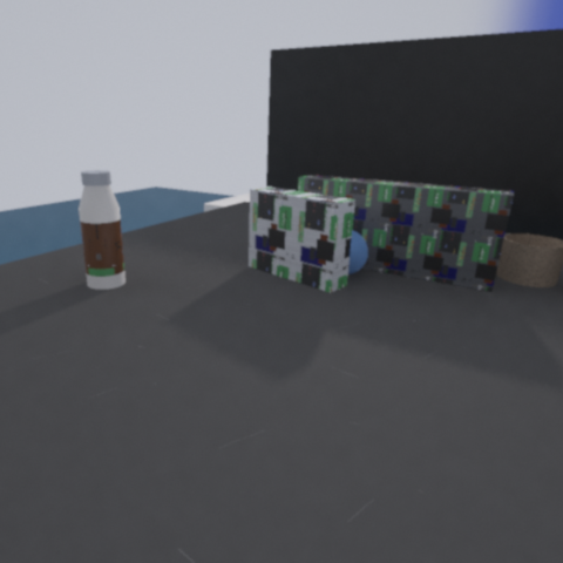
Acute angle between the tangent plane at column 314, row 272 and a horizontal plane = 90°
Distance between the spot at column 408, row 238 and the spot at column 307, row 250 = 0.133 meters
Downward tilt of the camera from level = 20°
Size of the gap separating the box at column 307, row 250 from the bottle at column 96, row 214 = 0.158 meters
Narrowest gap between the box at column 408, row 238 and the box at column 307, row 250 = 0.047 meters
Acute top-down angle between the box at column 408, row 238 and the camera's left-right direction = 27°
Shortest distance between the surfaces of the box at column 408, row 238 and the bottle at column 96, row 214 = 0.237 meters
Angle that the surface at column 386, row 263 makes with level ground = 90°
